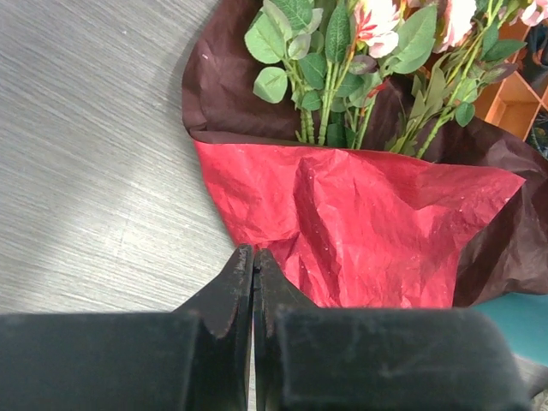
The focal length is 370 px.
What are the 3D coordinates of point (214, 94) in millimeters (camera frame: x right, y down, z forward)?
(-56, -103, 343)

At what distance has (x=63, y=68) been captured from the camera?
0.955ft

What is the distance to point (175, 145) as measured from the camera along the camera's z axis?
0.343 metres

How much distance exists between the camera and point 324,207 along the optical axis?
0.336 m

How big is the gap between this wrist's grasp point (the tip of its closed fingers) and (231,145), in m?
0.163

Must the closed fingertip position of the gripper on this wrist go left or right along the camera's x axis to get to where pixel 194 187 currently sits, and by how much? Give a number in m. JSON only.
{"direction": "left", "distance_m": 0.068}

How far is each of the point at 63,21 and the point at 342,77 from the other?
248mm

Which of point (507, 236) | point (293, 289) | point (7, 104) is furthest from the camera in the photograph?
point (507, 236)

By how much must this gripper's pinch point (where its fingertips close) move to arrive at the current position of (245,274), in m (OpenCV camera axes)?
(0.001, 0.001, -0.043)

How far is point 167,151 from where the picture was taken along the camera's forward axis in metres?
0.340

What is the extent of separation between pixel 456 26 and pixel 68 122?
1.195 feet

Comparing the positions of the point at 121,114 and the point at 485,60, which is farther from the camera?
the point at 485,60

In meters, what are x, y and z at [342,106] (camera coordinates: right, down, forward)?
(0.073, -0.106, 0.401)

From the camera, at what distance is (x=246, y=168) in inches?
12.25

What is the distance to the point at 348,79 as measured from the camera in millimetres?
379

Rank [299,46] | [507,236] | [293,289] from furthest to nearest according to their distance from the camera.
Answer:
1. [507,236]
2. [299,46]
3. [293,289]

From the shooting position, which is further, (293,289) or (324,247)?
(324,247)

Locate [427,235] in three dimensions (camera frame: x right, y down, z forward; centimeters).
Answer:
(15.8, 3.1, 38.8)

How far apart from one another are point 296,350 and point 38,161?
0.330 m

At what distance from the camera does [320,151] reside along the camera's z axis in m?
0.322

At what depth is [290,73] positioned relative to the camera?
0.348 m

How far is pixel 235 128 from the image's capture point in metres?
0.360

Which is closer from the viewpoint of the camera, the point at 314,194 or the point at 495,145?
the point at 314,194

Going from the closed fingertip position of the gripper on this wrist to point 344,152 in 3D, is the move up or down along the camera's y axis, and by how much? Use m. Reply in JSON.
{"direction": "up", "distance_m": 0.064}

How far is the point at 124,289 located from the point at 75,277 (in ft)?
0.145

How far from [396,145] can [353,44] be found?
0.115 metres

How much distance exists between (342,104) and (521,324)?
1.088 ft
